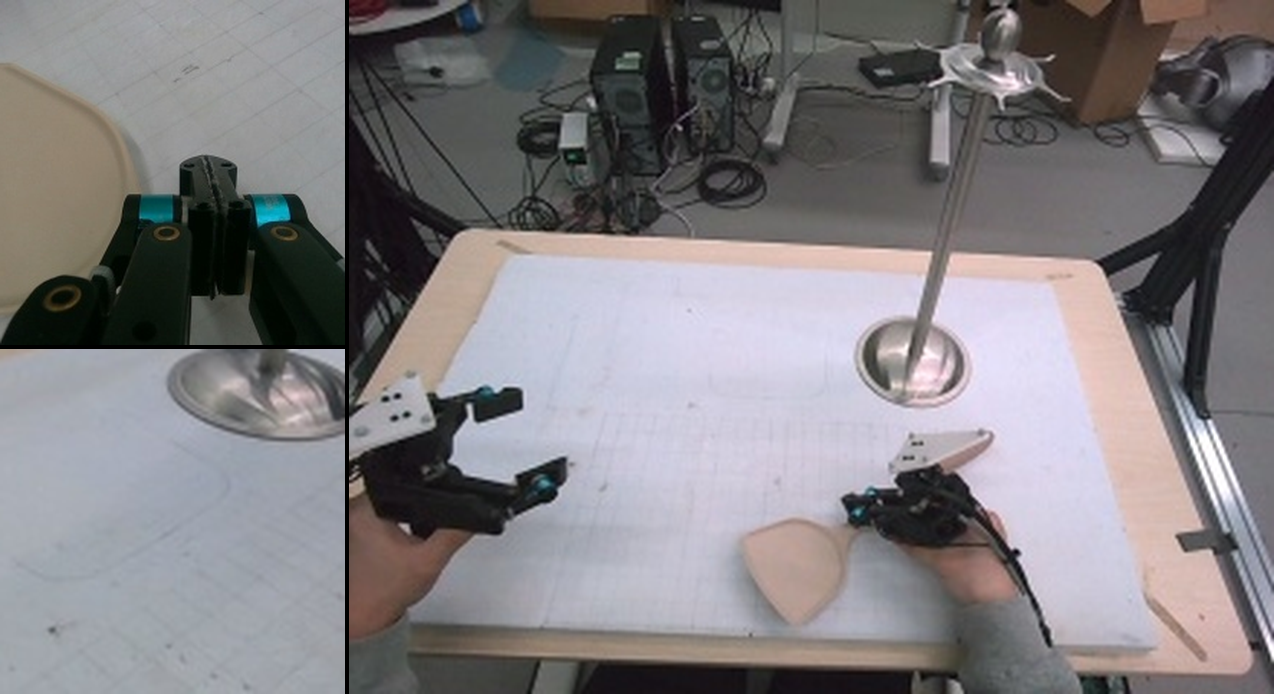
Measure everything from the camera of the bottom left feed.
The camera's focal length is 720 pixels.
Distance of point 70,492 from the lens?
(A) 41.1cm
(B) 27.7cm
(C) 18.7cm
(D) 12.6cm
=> (A)
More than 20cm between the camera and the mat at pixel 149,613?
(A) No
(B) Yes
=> (B)
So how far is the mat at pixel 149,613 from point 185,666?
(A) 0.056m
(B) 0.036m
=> (B)
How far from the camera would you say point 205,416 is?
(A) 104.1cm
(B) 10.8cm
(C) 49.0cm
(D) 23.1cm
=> (C)
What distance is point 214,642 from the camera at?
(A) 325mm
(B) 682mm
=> (A)
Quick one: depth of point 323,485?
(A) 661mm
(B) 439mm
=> (B)
